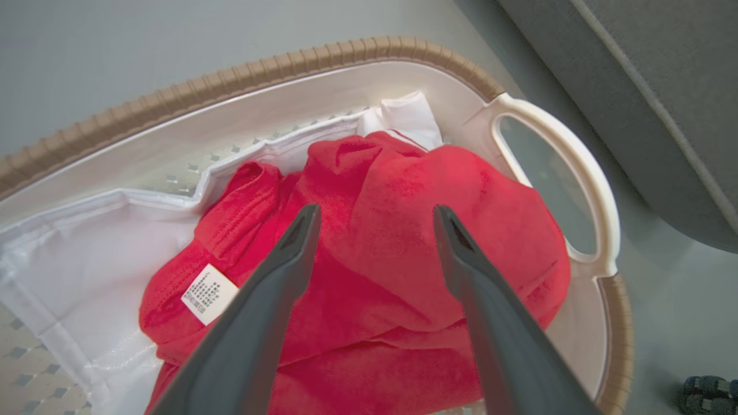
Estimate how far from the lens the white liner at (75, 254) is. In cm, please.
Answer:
12.8 centimeters
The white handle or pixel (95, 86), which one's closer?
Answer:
the white handle
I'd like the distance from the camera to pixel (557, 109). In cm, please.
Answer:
38.1 centimeters
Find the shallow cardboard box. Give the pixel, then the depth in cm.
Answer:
not visible
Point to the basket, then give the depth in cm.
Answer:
(346, 52), 14.1 centimeters
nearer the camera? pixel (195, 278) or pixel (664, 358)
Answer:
pixel (195, 278)
